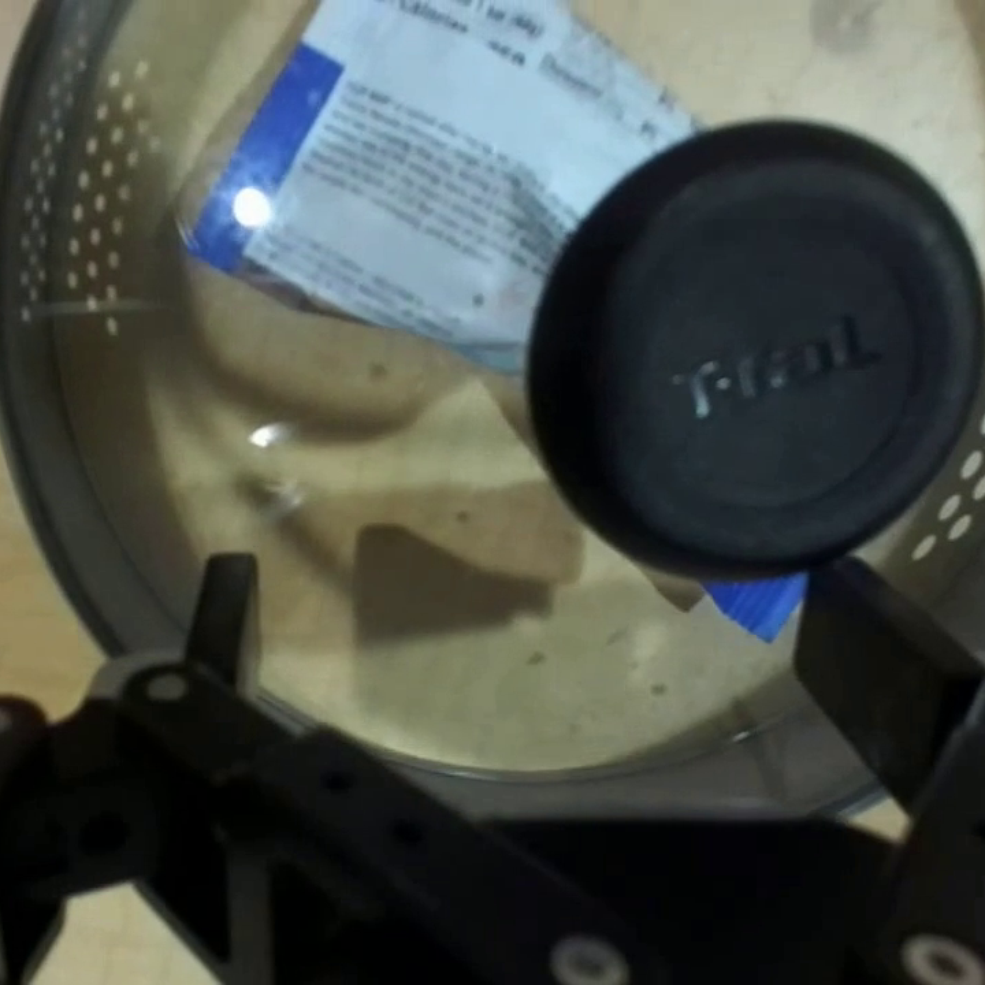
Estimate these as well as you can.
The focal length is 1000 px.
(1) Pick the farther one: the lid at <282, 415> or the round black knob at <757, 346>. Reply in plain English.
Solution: Seen from the camera, of the lid at <282, 415> and the round black knob at <757, 346> the further one is the lid.
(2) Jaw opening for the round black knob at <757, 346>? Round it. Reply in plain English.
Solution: Width-wise, the round black knob at <757, 346> comes in at 0.05 m.
